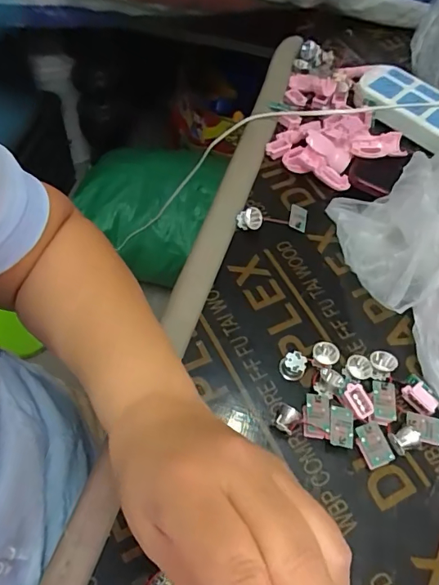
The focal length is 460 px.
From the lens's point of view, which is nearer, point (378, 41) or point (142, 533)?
point (142, 533)

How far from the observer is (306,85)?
2.013ft

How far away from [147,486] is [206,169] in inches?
38.54

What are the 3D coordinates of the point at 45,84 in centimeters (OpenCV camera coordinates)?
(-45.1, -53.5, 120.4)

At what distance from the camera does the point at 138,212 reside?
1.09 metres

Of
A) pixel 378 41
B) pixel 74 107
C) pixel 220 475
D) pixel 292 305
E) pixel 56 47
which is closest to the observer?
pixel 220 475

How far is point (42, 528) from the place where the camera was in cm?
32.7

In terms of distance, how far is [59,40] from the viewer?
1.13 m

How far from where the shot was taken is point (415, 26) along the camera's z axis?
707 millimetres

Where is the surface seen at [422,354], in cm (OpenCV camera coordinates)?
(18.5, 5.8, 43.3)

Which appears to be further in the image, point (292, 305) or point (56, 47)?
point (56, 47)

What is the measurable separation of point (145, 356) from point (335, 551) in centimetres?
15.3

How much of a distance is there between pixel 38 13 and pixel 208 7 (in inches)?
12.63

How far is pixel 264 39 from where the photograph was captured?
0.90 metres

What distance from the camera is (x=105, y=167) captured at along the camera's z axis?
111.5 cm

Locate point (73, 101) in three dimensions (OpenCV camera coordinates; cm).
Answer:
(-39.1, -50.9, 125.0)

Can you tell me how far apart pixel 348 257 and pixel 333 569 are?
13.91 inches

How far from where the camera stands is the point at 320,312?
0.46 meters

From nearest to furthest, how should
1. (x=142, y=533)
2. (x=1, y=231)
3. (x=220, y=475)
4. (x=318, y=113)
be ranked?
1. (x=220, y=475)
2. (x=142, y=533)
3. (x=1, y=231)
4. (x=318, y=113)

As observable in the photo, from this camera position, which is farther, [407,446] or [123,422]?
[407,446]

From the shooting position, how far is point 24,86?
115.7 cm

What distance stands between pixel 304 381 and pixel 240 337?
0.07 meters

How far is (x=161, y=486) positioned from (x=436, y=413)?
0.30m
